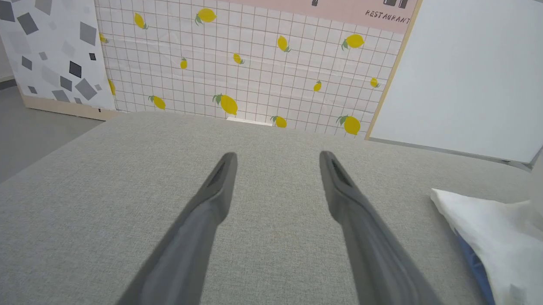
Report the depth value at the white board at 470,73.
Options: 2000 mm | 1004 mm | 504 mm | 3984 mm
1004 mm
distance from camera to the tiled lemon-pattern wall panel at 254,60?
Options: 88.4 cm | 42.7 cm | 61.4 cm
88.4 cm
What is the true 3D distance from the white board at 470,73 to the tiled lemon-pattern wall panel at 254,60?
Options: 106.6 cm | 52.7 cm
106.6 cm
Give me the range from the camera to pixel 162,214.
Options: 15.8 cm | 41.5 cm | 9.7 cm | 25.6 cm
25.6 cm
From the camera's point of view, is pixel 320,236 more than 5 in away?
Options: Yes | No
Yes
